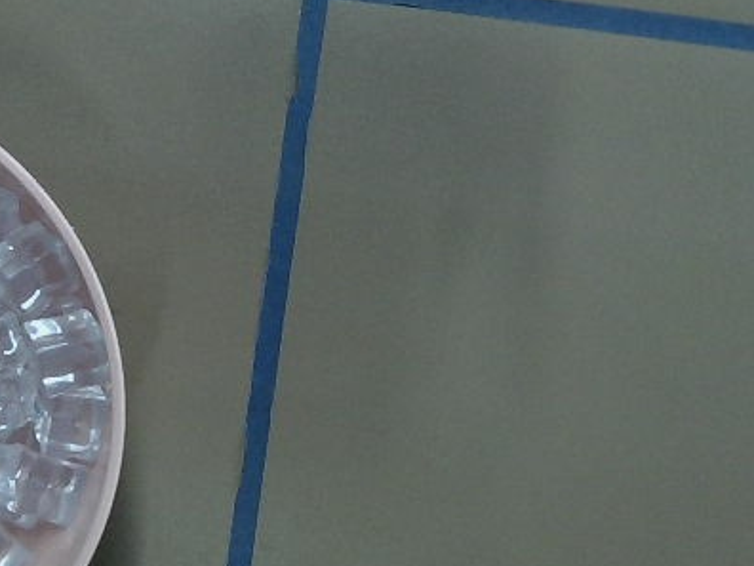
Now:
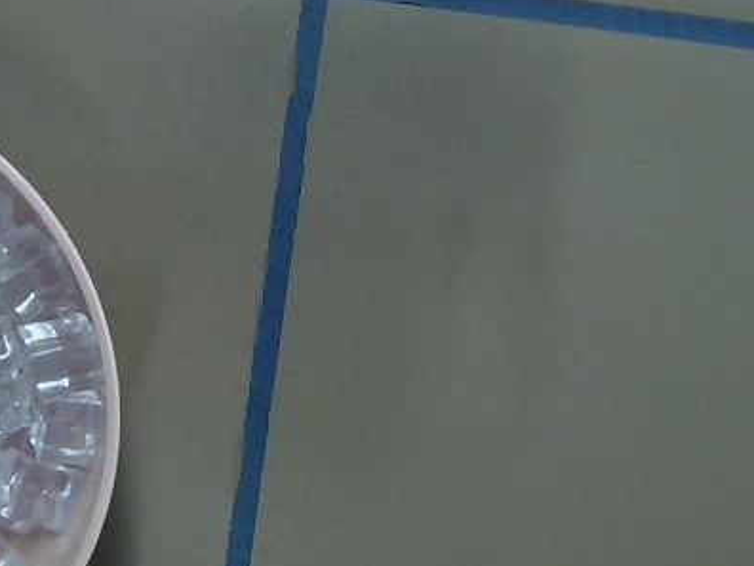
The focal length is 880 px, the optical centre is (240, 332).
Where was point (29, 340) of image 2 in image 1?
[35, 335]
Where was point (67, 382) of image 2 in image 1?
[72, 377]
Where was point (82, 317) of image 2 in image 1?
[87, 313]
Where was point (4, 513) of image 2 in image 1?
[10, 507]
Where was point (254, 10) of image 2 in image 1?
[255, 12]
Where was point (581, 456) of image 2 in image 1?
[579, 451]
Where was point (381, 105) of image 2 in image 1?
[381, 106]
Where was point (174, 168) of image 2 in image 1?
[176, 168]
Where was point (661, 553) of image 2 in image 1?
[658, 547]
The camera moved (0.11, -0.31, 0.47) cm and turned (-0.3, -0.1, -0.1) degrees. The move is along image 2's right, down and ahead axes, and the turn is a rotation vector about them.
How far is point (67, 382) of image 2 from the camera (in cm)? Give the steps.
Match in image 1: (72, 377)
Lens distortion: small
Corrected for the turn = (72, 377) rotated by (0.3, 0.1, 0.1) degrees = (74, 372)
Parallax in y = 372 - 382 = -10 px
Pixels from centre = 372 - 332 = 40 px
Depth = (focal length * move down - pixels from centre * move ahead) / parallax = (880 * (-0.31) - 40 * 0.47) / (-10) = (-272.8 - 18.8) / (-10) = -291.6 / (-10) = 29.2 cm
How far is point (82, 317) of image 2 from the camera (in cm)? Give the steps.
Match in image 1: (87, 313)
Lens distortion: small
Corrected for the turn = (87, 313) rotated by (0.3, 0.1, 0.1) degrees = (89, 308)
Parallax in y = 308 - 317 = -9 px, too small to triangulate
Estimated depth ~ 29.6 cm
